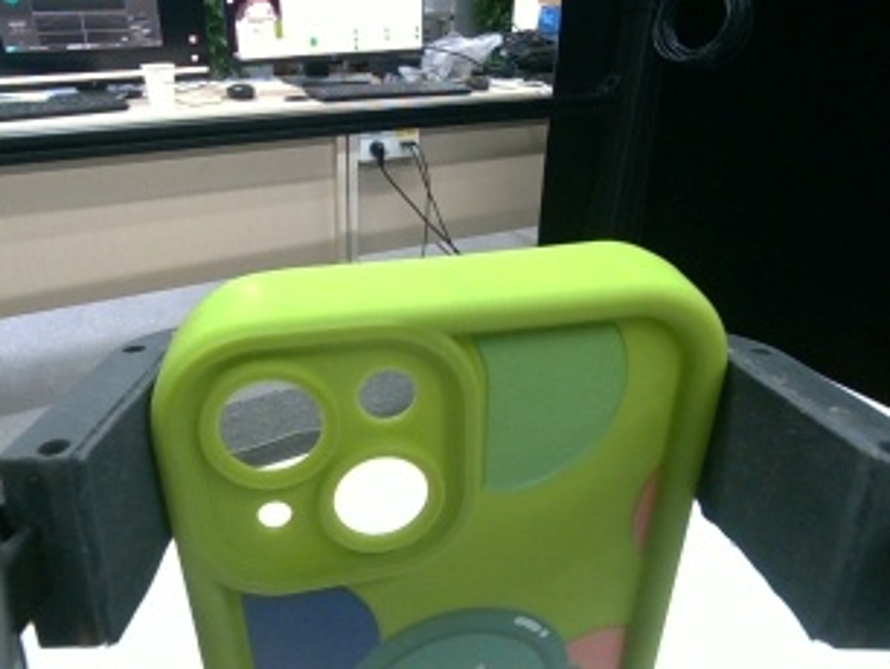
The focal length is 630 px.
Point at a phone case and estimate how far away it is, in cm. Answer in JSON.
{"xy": [431, 417], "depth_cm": 7.9}
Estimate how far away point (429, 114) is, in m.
1.15
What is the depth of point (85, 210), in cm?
144.5
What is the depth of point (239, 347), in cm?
7.3
